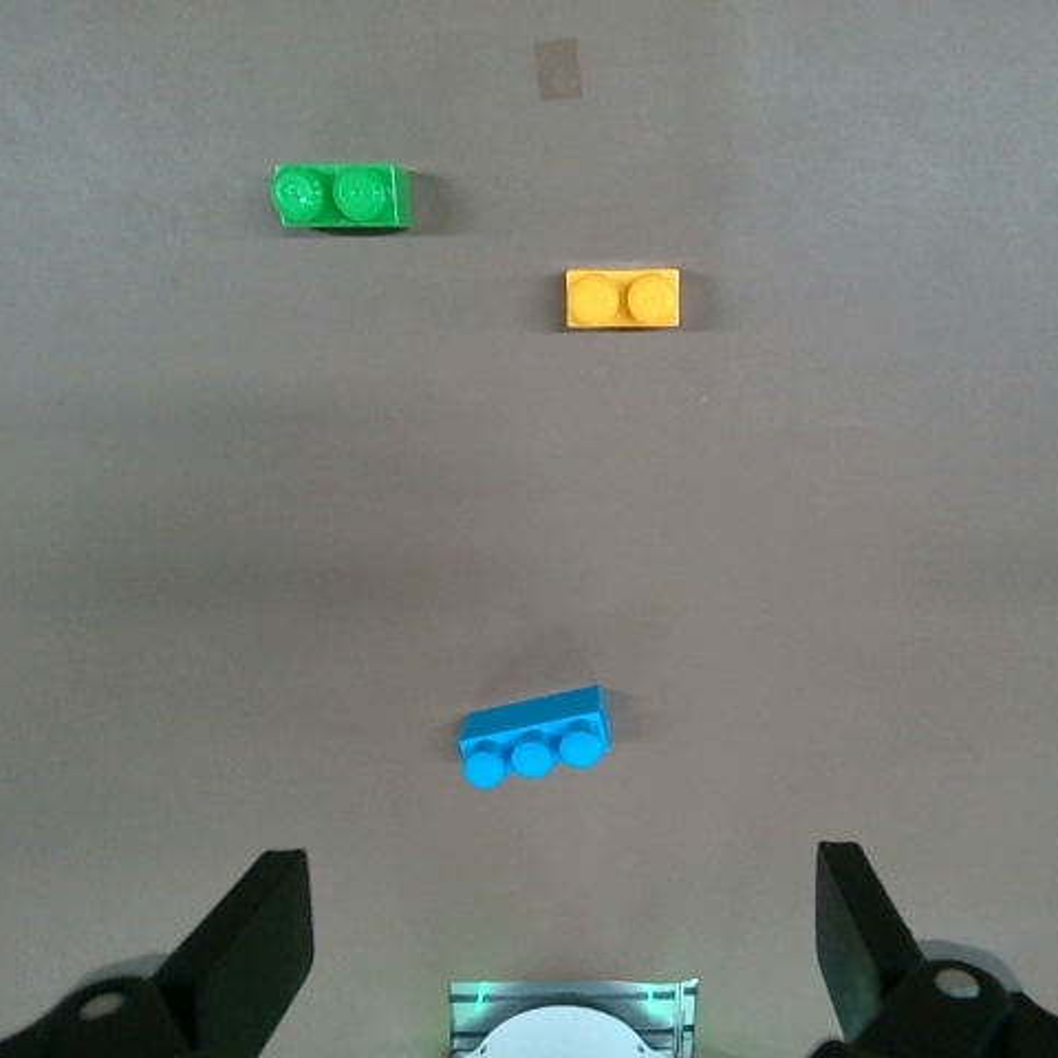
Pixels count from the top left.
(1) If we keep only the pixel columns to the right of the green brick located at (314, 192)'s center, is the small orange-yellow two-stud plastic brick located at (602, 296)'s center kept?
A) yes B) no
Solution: A
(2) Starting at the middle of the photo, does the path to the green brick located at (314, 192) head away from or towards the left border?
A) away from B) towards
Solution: B
